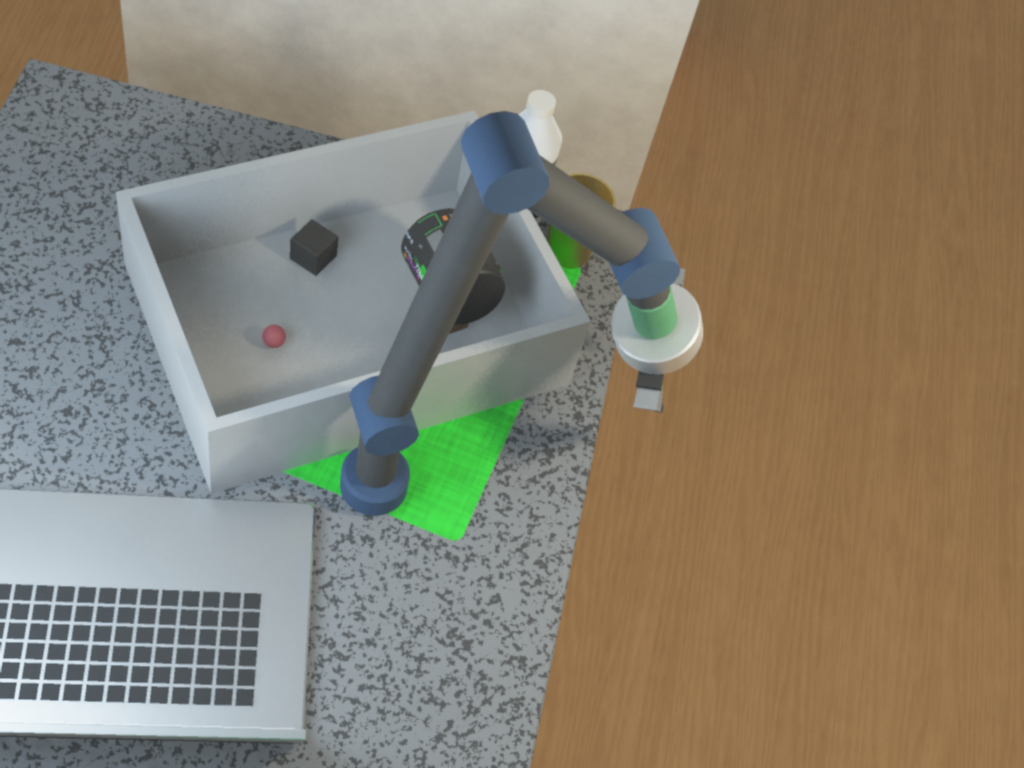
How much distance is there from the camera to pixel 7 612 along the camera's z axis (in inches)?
52.12

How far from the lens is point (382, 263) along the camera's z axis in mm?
1615

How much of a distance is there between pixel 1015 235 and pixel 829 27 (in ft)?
1.93

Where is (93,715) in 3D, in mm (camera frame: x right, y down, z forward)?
(-372, 295, 1284)

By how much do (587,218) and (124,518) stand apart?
1.857ft

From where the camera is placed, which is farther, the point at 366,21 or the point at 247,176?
the point at 366,21

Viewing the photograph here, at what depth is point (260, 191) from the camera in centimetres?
154.3

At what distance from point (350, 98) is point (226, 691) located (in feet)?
3.38

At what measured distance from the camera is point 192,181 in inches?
58.61

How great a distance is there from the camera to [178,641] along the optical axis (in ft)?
4.37

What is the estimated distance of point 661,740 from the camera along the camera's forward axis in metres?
2.07

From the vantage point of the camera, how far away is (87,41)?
262.9cm

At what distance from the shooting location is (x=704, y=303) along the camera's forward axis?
2.51 m

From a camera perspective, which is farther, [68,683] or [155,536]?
[155,536]

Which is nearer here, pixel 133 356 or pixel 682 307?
pixel 682 307

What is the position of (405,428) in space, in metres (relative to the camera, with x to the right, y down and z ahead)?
(-0.097, 0.041, 1.321)

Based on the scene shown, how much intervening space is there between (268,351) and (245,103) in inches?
28.54
